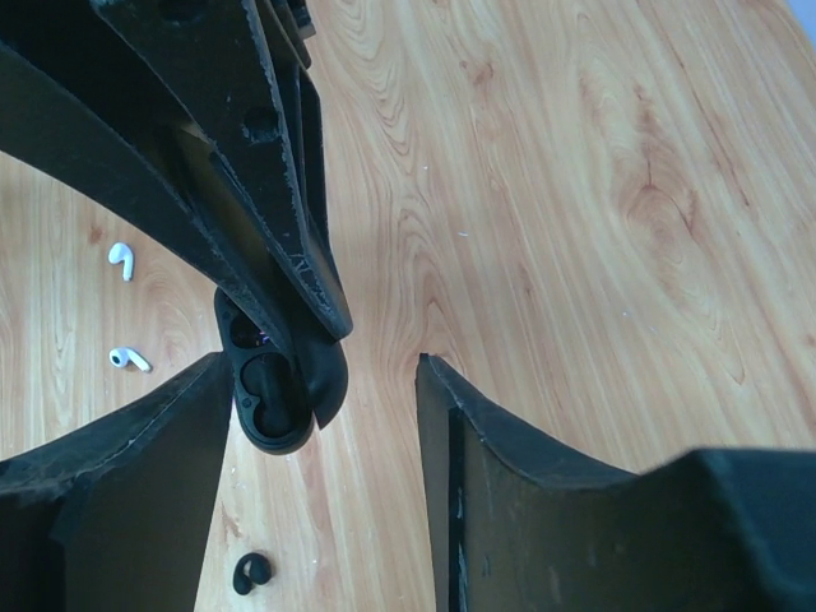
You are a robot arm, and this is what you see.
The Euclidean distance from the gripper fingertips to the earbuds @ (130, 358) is 31.1 centimetres.
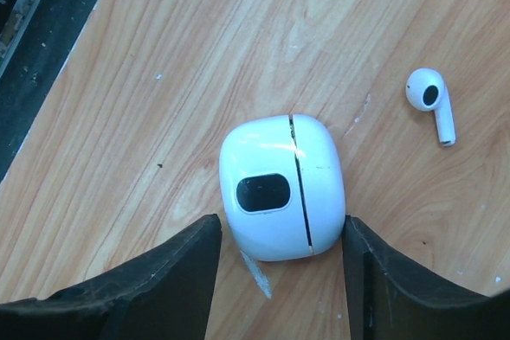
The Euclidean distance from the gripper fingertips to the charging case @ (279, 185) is 2.6 centimetres.
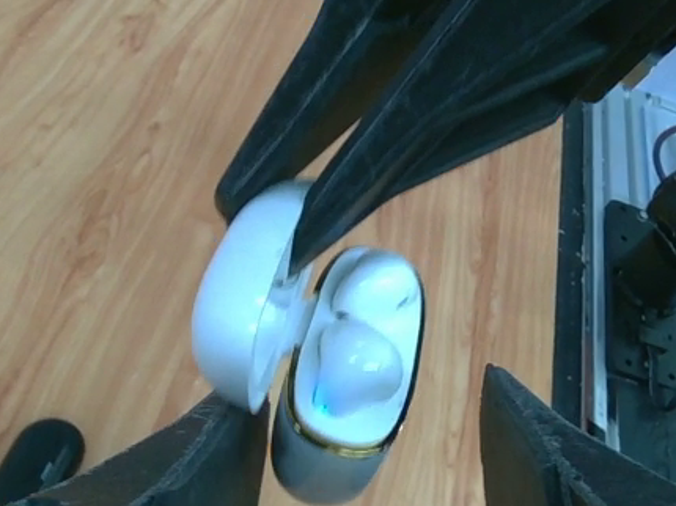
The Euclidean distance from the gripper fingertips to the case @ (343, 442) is 3.8 centimetres.
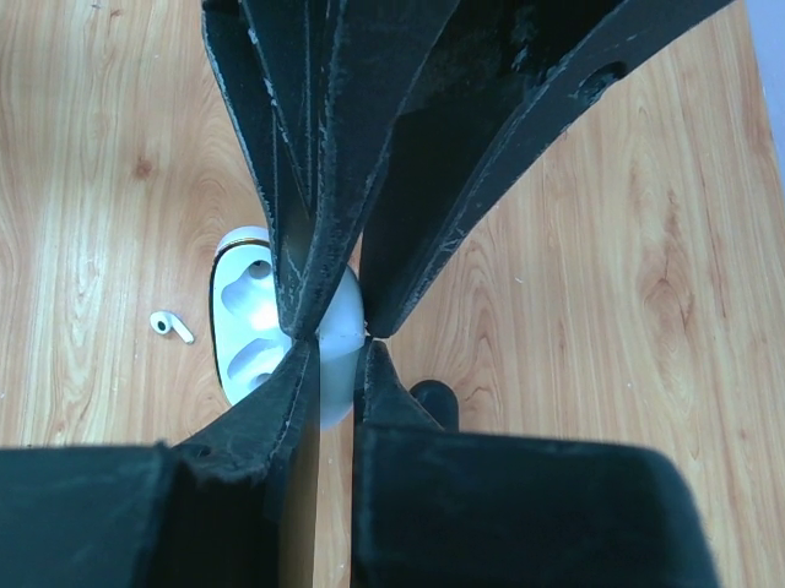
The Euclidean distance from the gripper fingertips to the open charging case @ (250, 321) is 2.5 centimetres.
